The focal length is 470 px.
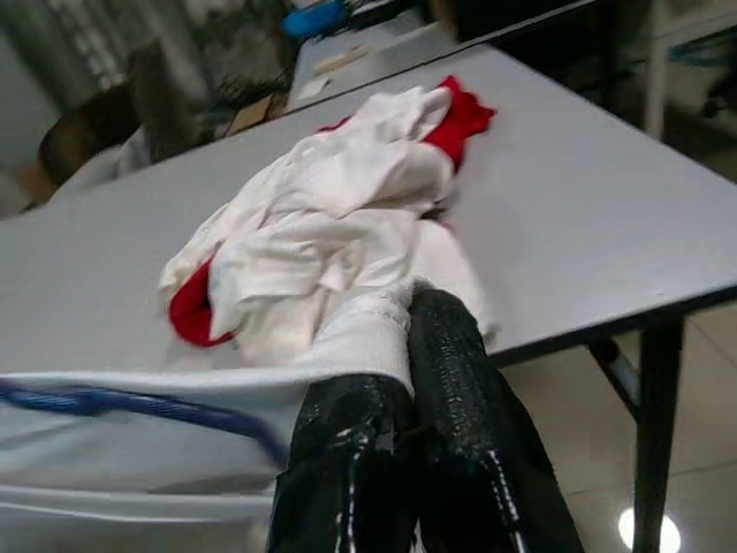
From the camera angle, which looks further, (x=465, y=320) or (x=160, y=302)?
(x=160, y=302)

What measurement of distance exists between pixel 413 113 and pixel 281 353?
307 millimetres

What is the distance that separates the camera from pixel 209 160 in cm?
84.5

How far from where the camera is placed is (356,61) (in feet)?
3.488

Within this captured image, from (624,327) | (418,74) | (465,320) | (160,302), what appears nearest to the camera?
(465,320)

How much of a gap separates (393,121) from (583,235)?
225 millimetres

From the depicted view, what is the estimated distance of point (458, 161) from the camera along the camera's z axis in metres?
0.500

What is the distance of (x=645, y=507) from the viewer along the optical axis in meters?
0.580

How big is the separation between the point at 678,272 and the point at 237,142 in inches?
30.28

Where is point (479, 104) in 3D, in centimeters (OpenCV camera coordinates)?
(14.9, -22.8, 62.3)

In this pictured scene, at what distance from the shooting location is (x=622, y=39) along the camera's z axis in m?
0.948

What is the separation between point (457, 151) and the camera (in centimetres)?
50.1

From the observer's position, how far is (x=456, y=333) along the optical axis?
2.99 inches

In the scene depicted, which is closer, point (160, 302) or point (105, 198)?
point (160, 302)

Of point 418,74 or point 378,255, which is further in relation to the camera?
point 418,74

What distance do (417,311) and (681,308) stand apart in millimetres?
278

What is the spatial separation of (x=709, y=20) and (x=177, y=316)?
3.536ft

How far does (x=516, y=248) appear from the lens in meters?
0.371

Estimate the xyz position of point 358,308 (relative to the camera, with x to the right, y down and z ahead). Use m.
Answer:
(-0.002, 0.007, 0.083)

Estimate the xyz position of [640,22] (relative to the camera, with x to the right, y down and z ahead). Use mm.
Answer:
(532, -491, 899)

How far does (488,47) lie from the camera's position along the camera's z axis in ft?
2.749

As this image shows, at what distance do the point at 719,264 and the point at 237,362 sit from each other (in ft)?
1.146

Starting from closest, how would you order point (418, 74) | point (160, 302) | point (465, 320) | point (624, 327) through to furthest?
point (465, 320) < point (624, 327) < point (160, 302) < point (418, 74)
